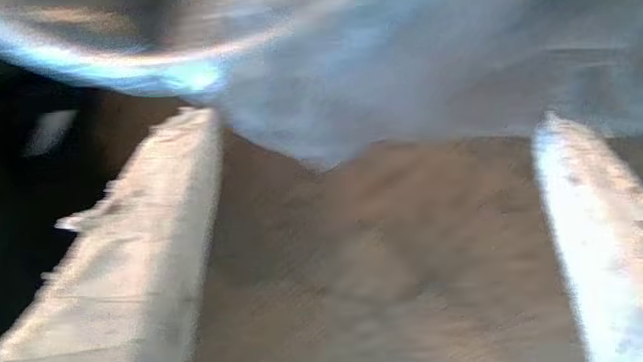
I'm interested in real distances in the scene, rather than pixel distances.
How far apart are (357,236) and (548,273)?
134 mm

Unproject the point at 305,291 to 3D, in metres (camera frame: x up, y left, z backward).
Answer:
(-0.088, 0.013, -0.495)

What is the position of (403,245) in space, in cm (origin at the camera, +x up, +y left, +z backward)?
(-4.6, -5.9, -44.3)

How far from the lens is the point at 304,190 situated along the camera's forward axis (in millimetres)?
462

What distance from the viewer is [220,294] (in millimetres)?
536

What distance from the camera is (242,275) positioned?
518 millimetres

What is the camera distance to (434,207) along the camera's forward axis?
424 mm

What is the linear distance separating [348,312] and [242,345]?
0.116 m

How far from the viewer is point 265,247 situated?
49.7 centimetres

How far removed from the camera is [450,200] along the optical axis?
417mm

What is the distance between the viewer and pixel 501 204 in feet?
1.325

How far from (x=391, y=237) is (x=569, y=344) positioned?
0.457 feet

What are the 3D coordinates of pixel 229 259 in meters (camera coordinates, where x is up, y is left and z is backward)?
(-0.065, 0.076, -0.519)

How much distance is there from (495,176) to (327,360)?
0.215 metres

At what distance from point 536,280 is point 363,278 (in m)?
0.125

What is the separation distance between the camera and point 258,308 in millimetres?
522

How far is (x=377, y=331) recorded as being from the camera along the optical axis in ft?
1.569
